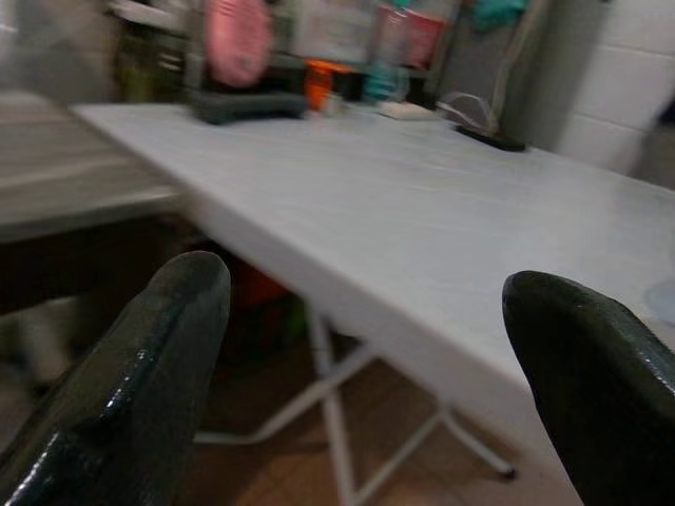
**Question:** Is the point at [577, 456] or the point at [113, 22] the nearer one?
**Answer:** The point at [577, 456].

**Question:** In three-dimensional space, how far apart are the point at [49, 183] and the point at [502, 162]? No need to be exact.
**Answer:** ~83 cm.

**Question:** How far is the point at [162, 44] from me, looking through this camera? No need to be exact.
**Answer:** ~80 cm.

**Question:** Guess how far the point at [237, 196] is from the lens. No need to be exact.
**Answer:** ~49 cm.

